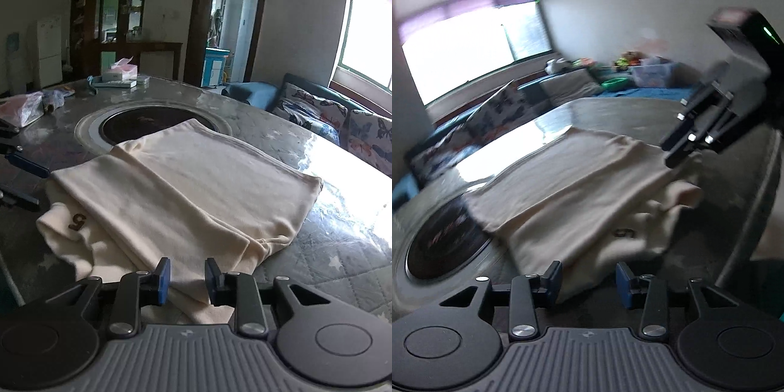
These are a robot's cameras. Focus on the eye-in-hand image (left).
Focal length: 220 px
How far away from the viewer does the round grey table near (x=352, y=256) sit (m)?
Approximately 0.235 m.
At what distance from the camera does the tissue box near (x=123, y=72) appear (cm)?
It's 67.6 cm away.
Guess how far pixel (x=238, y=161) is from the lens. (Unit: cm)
35.5 cm from the camera.
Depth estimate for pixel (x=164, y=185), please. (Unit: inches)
Pixel (x=164, y=185) sits about 10.2 in away.
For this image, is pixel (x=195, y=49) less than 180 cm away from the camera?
no
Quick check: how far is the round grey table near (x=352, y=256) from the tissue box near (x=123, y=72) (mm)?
I get 818 mm.
